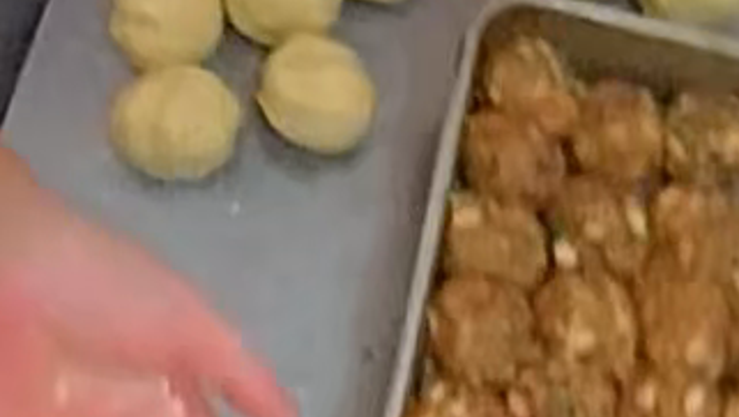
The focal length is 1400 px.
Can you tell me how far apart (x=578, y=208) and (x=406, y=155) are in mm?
92

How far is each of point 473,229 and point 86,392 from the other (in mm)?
204

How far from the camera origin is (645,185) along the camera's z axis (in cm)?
63.1

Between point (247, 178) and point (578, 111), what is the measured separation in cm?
15.7

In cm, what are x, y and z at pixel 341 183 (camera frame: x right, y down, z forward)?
(-1.3, -1.2, 66.4)

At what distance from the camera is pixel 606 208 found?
2.031 ft

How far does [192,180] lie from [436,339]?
0.476 feet

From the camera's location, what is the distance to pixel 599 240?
61.4 centimetres

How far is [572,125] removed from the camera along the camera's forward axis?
0.633 metres

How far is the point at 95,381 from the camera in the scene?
462mm

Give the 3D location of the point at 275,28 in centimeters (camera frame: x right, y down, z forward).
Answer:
(-4.5, -8.5, 66.0)

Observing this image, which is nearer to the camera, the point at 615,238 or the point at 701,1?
the point at 615,238

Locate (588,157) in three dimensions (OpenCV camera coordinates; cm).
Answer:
(9.8, -2.3, 63.6)

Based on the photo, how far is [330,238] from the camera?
65.8 centimetres

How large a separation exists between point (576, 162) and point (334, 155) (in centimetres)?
11.2

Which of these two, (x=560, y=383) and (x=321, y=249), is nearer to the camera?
(x=560, y=383)

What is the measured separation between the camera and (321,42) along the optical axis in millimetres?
648

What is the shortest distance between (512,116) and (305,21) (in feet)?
0.369

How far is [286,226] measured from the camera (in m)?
0.659

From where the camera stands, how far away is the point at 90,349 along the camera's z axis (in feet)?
1.489
